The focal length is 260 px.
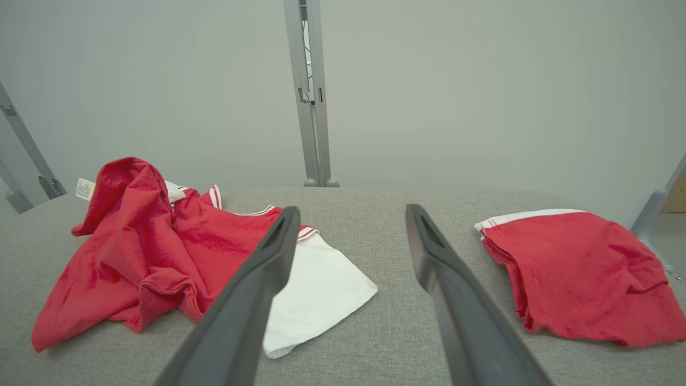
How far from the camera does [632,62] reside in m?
0.561

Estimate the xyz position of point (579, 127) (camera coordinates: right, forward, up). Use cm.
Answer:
(59.1, 64.6, 16.2)

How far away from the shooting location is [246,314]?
6.6 centimetres

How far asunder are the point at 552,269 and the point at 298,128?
63.8 centimetres

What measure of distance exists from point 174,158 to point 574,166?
3.806 feet

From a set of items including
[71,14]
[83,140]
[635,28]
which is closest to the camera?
[635,28]

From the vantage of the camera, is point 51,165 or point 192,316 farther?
point 51,165

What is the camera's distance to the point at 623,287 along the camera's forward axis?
0.774ft

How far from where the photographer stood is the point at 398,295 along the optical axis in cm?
27.7

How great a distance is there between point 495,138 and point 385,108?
0.973ft

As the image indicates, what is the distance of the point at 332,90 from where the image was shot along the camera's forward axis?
2.221 feet

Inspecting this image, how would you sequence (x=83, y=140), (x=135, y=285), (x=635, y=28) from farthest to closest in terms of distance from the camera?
(x=83, y=140)
(x=635, y=28)
(x=135, y=285)

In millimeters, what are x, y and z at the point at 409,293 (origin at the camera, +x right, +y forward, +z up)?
(69, 277, -105)

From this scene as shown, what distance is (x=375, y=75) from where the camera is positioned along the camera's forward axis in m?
0.646

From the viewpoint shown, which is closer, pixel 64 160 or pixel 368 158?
pixel 368 158

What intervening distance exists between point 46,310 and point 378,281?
1.065 ft

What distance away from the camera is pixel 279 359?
0.741ft

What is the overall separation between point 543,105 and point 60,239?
0.986m

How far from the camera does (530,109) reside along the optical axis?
64.0cm

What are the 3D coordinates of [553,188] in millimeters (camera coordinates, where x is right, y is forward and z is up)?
(589, 732, 12)

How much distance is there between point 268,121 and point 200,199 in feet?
1.258

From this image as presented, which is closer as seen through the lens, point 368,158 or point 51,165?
point 368,158

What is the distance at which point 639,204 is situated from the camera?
0.720 m
